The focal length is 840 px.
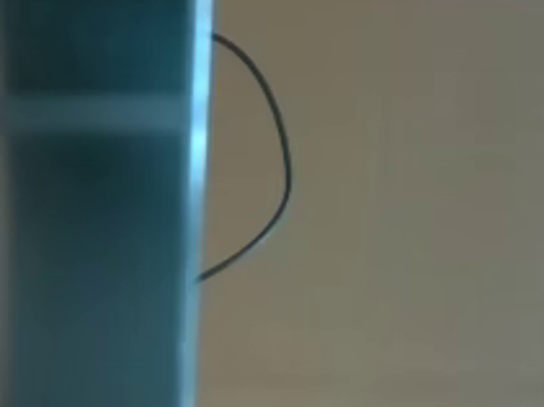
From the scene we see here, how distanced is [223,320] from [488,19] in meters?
0.385

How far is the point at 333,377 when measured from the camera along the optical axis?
0.886 m

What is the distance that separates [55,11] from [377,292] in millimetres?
837

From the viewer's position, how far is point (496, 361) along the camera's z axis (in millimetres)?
885

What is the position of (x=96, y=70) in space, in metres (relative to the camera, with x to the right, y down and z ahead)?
(-0.010, -0.008, 0.048)

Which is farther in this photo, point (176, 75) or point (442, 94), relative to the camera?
point (442, 94)

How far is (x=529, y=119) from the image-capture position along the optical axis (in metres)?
0.846

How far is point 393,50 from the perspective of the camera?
32.73 inches

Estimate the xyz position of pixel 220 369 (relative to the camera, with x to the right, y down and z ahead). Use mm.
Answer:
(-56, 176, 885)

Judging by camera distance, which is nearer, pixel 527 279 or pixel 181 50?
pixel 181 50

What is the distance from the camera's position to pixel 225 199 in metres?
0.855

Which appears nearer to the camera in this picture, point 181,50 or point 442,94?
point 181,50

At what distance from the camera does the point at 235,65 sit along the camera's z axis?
0.828 meters

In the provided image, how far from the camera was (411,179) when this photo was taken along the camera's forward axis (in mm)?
852

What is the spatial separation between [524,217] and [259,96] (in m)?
0.279

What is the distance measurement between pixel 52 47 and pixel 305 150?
0.799 m

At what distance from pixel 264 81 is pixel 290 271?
193mm

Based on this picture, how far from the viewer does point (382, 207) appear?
0.855m

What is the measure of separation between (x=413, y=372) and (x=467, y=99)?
276mm

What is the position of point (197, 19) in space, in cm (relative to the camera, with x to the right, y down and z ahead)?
(-0.5, -1.1, 4.9)

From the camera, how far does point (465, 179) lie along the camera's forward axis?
853 mm
